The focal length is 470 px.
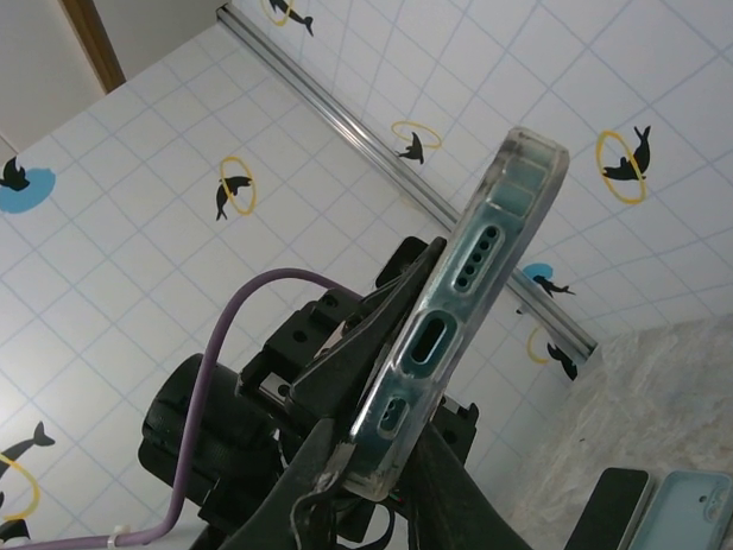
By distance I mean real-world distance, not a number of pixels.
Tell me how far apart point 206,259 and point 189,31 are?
6.328 ft

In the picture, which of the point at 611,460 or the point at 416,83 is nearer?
the point at 611,460

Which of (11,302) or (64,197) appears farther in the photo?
(64,197)

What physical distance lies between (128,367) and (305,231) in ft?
1.186

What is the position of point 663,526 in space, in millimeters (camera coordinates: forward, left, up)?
(437, -281, -239)

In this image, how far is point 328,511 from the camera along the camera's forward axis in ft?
0.235

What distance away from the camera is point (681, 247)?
0.597 m

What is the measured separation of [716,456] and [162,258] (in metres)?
0.778

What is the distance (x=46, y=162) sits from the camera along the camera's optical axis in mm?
762

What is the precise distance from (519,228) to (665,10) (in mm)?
502

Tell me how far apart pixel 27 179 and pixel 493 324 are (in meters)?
0.835

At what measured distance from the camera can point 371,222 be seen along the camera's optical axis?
86.4 centimetres

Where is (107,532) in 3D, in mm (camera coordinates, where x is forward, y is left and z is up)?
(656, 369, -368)

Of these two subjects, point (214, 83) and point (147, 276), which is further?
point (214, 83)

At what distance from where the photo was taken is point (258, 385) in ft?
0.664

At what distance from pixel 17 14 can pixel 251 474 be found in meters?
2.181

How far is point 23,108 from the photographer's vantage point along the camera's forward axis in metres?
1.979

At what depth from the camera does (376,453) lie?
0.079m

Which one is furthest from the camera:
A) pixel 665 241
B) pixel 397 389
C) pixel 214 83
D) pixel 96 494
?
pixel 214 83

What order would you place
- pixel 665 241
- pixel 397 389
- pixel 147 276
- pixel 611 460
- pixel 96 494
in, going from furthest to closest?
pixel 147 276, pixel 96 494, pixel 665 241, pixel 611 460, pixel 397 389

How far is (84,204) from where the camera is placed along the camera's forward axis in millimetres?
759

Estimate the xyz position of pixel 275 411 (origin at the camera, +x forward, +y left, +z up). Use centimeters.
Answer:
(19.8, 3.9, -5.8)

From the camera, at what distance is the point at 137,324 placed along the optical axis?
733 mm
